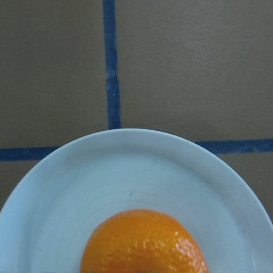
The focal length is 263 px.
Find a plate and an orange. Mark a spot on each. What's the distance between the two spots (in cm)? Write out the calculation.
Plate: at (101, 171), depth ≈ 18.9 cm
Orange: at (144, 241), depth ≈ 15.4 cm
Offset in the image plane ≈ 4.5 cm
Depth offset = 18.9 - 15.4 = 3.5 cm
Straight-line distance = √(offset in the image plane² + depth offset²) = √(4.5² + 3.5²) = 5.7 cm
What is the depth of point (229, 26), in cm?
21.0
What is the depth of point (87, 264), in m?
0.17
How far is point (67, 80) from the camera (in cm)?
21.0
